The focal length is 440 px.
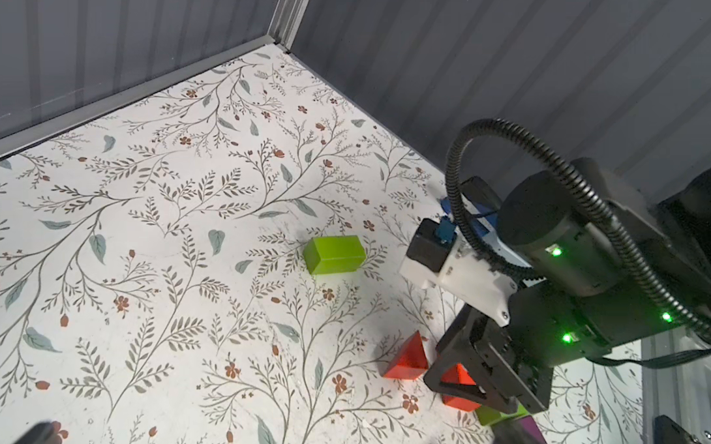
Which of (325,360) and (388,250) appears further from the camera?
(388,250)

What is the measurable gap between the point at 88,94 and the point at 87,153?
0.107m

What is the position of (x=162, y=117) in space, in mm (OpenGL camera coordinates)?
(-247, 124, -517)

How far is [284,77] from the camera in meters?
0.702

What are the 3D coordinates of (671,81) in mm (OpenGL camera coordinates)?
(388, 170, -631)

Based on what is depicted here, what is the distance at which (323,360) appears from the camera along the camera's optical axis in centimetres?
43.1

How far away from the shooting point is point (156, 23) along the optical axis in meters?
0.518

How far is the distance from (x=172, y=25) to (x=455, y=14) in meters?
0.421

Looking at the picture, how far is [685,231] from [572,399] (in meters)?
0.313

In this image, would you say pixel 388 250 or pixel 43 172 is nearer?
pixel 43 172

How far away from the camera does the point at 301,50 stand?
2.700ft

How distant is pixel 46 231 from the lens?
36.3 cm

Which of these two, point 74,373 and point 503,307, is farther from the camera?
point 503,307

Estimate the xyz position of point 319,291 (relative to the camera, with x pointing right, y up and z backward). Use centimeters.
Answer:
(-4.3, -6.9, -48.0)

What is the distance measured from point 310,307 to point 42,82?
370 millimetres

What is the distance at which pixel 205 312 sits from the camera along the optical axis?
398 millimetres

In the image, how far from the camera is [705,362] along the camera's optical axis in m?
0.745

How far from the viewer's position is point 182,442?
32.9cm

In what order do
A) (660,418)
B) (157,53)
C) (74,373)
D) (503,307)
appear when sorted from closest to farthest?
(74,373), (503,307), (157,53), (660,418)

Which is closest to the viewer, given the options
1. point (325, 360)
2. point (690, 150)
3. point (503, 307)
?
point (503, 307)

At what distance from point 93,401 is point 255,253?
20.3 centimetres

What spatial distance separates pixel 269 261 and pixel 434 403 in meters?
0.210

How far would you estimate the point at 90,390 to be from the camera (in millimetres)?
315
